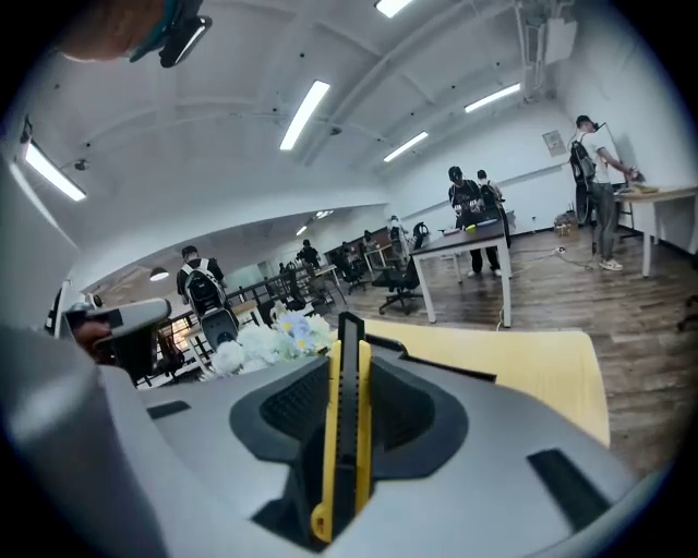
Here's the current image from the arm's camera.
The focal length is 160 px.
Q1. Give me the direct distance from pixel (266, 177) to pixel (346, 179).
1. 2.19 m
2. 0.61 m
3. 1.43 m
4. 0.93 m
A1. 1. 2.19 m

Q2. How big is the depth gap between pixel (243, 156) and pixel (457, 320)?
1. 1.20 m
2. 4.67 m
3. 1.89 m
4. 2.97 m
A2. 1. 1.20 m

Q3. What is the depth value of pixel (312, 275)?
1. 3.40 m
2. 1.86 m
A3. 1. 3.40 m

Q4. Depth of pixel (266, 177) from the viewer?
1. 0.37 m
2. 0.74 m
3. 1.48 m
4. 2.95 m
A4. 4. 2.95 m

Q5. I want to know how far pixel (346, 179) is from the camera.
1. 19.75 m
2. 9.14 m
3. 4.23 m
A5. 3. 4.23 m

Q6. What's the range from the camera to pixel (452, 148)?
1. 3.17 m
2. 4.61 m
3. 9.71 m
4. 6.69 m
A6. 1. 3.17 m

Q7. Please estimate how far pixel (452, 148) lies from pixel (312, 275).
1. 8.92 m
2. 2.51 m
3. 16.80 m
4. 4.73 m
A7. 4. 4.73 m

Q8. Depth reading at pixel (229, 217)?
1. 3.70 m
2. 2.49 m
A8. 2. 2.49 m

